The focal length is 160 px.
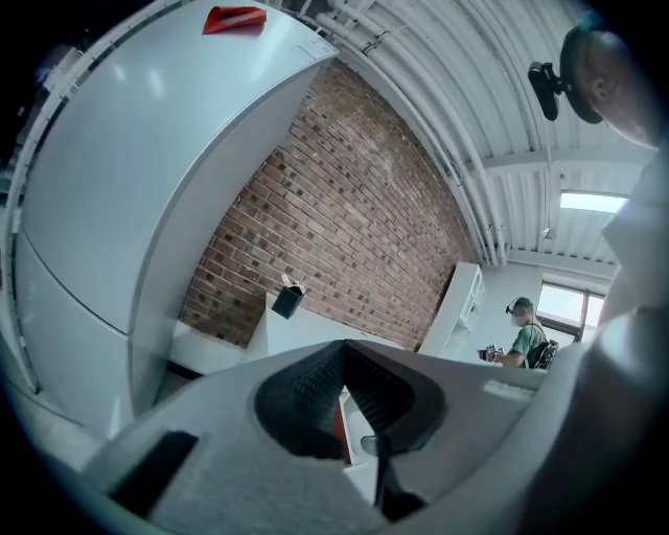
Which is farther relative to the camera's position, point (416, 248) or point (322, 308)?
point (416, 248)

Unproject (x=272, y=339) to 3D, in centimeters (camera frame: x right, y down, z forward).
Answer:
(-19.5, 23.3, 43.2)

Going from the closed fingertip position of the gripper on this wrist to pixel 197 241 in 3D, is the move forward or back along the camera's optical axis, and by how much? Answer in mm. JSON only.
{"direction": "forward", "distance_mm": 335}

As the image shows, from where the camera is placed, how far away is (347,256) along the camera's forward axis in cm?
102.6

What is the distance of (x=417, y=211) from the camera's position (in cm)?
126.7

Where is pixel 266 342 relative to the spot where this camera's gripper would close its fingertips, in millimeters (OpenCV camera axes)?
(-229, 198, 330)

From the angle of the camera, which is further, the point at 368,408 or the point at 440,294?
the point at 440,294

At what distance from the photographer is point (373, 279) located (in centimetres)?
115.0

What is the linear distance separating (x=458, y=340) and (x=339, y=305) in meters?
1.84

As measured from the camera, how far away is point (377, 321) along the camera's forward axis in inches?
48.51

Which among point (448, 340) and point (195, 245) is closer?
point (195, 245)

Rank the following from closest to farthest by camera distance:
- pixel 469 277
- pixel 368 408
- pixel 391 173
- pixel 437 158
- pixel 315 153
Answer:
1. pixel 368 408
2. pixel 315 153
3. pixel 391 173
4. pixel 437 158
5. pixel 469 277

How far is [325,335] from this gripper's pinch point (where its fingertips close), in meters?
0.67

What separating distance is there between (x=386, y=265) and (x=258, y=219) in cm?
92.5

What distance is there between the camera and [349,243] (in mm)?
1019

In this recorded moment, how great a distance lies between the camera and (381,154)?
102.7 centimetres

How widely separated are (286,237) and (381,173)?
81.1 centimetres

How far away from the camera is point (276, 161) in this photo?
0.75 m

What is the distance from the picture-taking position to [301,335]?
0.57 meters

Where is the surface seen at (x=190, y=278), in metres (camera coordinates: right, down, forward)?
(-0.678, 0.076, 0.580)

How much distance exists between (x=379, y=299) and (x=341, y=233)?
0.61 metres

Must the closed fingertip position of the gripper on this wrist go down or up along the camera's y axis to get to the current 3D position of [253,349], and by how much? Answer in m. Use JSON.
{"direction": "down", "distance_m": 0.338}

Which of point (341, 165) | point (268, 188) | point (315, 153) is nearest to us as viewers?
point (268, 188)

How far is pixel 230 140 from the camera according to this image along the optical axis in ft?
0.77

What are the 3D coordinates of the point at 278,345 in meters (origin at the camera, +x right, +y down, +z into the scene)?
(-0.171, 0.245, 0.418)

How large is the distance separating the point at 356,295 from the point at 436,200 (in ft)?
4.07

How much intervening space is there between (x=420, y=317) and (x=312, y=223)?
4.735ft
